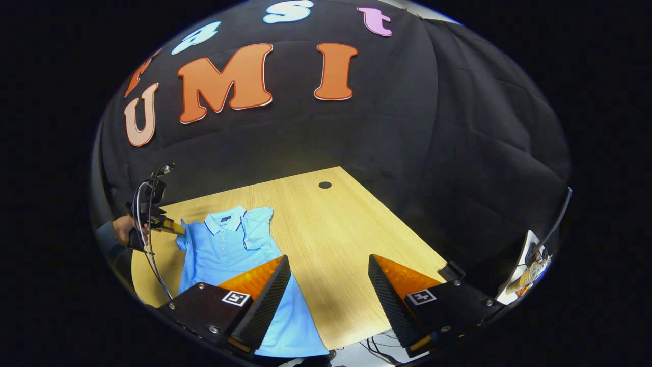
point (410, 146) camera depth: 648 millimeters
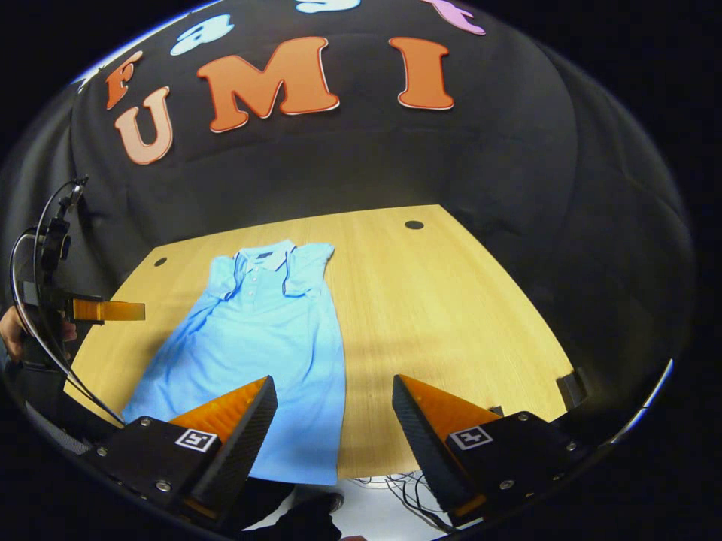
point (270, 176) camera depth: 623 millimeters
